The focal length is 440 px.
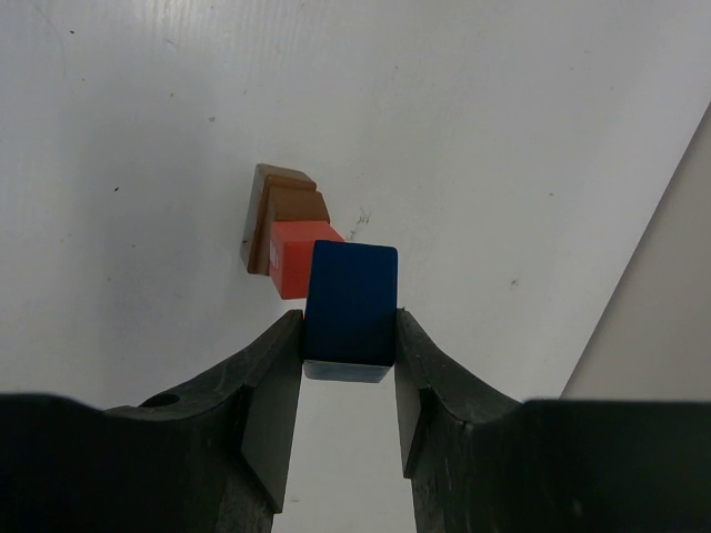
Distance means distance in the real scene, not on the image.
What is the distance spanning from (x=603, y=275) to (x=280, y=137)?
1.156 feet

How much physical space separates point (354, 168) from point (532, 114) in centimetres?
14.4

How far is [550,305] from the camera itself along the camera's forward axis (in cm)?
42.2

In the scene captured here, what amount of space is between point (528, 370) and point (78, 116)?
433 millimetres

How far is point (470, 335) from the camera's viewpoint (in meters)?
0.394

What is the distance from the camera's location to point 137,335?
272 mm

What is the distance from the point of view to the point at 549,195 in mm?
361

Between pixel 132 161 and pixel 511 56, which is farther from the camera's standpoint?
pixel 511 56

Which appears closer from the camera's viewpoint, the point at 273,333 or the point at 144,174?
the point at 273,333

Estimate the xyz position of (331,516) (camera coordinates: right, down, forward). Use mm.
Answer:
(-33, 249, 425)

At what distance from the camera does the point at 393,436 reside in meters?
0.411

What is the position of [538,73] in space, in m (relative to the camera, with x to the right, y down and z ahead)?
(0.123, -0.135, 0.308)

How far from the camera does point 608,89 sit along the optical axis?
339 mm

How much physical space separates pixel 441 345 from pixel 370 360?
0.261m

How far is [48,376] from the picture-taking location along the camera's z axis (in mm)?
260

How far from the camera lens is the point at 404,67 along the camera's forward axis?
26.8 centimetres

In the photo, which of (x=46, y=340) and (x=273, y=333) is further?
(x=46, y=340)

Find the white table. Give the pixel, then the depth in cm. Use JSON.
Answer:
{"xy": [133, 133], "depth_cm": 22.6}
